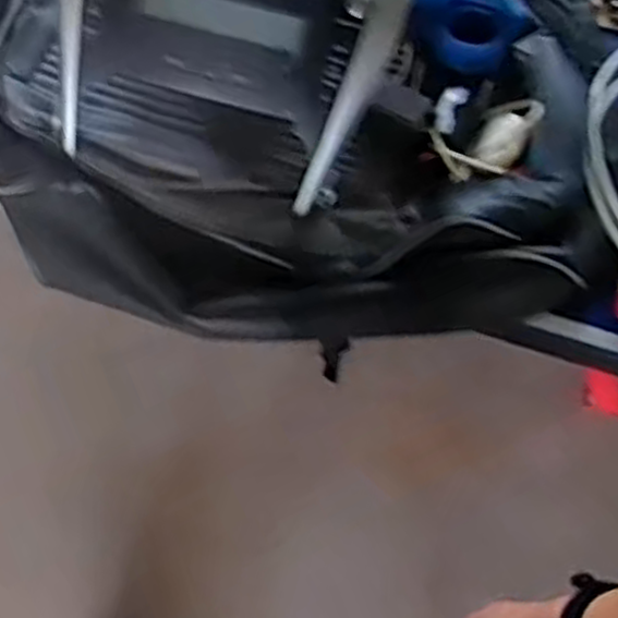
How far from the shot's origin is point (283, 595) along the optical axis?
1643 millimetres

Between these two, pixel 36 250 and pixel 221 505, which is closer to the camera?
pixel 36 250

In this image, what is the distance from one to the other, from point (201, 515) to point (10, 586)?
39.6 centimetres

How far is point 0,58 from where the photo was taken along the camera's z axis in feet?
2.791

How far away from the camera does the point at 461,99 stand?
2.890 ft

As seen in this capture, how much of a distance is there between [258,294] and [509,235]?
24.6 centimetres

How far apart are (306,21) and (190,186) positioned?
206mm

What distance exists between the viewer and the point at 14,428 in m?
1.695

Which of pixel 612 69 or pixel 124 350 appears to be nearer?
pixel 612 69

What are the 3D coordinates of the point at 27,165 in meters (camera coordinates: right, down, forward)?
(-0.285, -0.144, 0.836)

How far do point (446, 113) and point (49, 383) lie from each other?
1088 mm

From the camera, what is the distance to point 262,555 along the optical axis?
64.98 inches

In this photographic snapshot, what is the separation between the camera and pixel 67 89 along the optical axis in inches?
31.45

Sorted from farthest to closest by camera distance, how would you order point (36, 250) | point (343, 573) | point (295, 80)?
point (343, 573), point (36, 250), point (295, 80)

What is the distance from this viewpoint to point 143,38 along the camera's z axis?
30.17 inches

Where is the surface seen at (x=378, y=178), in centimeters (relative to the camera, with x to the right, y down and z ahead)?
(7.0, -13.4, 87.0)

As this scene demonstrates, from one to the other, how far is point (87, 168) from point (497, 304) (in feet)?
1.409

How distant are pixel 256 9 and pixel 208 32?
50mm

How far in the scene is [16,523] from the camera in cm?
169.9

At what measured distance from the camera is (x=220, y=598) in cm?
165.5

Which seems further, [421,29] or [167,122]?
[421,29]

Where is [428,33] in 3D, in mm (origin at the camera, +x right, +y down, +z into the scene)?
(130, -297, 904)

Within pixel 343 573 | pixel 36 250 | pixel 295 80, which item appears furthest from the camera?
pixel 343 573
